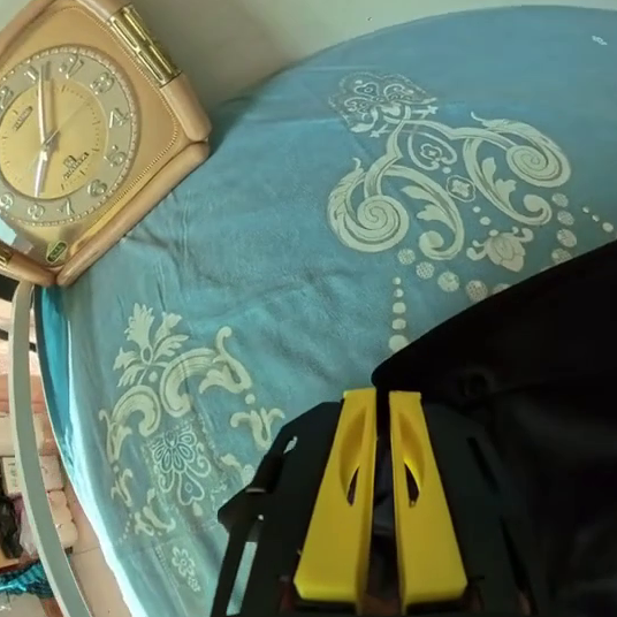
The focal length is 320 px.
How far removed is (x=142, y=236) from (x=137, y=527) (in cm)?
58.2

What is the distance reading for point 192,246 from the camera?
0.603 m

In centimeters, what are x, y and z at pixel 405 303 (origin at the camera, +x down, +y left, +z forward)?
(-1.0, -12.7, 41.9)

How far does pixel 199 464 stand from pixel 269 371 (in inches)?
7.59

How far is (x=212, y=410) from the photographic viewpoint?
48.5cm

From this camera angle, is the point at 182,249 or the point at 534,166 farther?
the point at 182,249

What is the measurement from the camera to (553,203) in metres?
0.383

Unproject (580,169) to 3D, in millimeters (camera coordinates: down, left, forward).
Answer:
(-255, -394, 380)

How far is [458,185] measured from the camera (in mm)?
445

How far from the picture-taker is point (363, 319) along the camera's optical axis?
1.427ft

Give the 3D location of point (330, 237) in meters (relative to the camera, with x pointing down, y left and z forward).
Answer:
(-0.107, -0.031, 0.495)

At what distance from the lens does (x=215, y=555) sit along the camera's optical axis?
16.02 inches

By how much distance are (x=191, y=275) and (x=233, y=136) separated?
319 millimetres

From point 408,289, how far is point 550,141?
36.3 centimetres

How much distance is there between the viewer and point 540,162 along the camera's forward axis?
0.408m

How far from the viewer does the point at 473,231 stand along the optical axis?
415 mm

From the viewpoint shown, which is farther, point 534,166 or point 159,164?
point 159,164

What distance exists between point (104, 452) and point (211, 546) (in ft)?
1.020

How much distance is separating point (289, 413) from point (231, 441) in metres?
0.107

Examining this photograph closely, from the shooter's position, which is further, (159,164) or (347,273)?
(159,164)

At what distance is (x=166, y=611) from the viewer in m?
0.409
